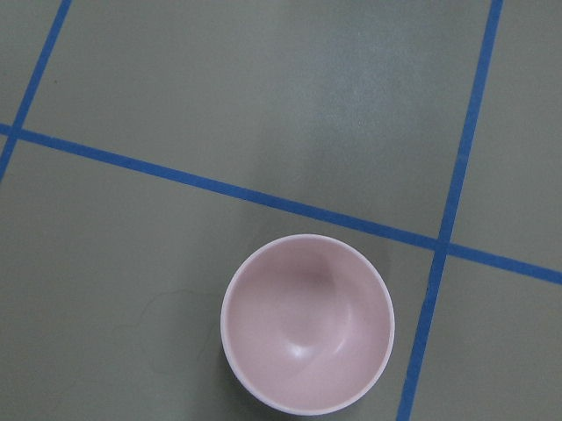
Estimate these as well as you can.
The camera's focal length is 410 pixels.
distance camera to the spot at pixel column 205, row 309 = 34.7 centimetres
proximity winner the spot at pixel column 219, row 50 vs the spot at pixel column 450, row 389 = the spot at pixel column 450, row 389
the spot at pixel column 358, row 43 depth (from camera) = 37.1 centimetres
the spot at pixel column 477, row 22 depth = 36.7 centimetres
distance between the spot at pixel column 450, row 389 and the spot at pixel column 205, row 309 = 21.0 centimetres
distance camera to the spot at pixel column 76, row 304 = 35.3 centimetres
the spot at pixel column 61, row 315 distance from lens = 35.3 centimetres
